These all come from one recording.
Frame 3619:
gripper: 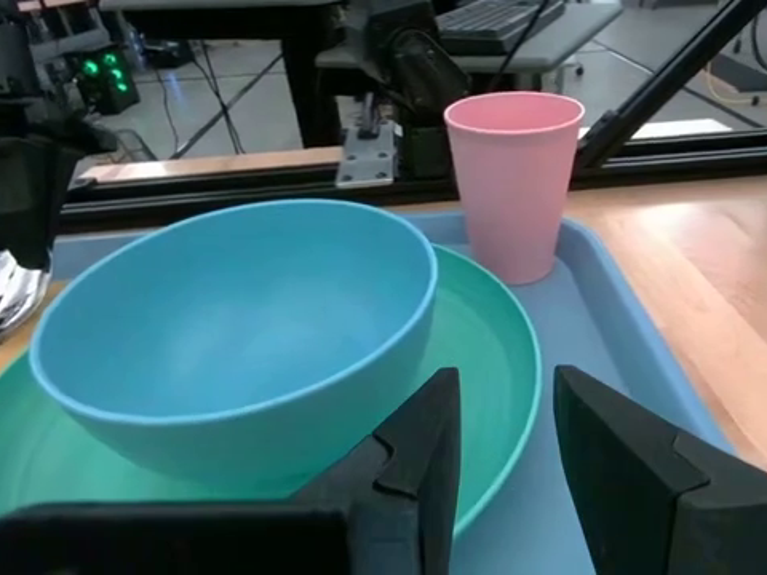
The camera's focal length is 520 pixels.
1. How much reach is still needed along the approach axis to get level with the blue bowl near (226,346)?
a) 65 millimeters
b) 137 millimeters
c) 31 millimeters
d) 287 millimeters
b
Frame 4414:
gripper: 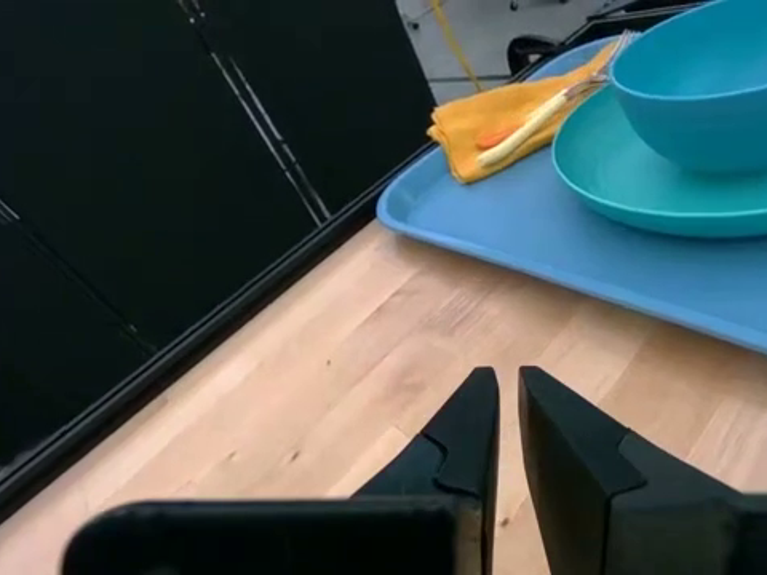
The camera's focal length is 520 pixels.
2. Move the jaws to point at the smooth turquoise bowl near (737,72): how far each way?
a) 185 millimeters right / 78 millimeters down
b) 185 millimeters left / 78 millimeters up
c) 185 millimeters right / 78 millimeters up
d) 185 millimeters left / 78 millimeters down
c
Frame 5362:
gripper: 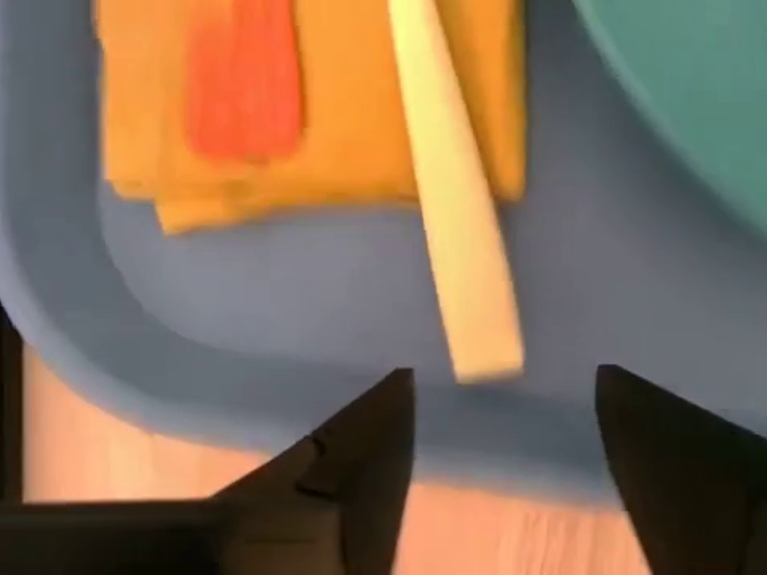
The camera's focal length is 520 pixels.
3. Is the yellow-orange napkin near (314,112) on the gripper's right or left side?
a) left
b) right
a
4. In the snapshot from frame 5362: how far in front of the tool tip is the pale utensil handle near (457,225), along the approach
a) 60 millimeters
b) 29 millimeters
b
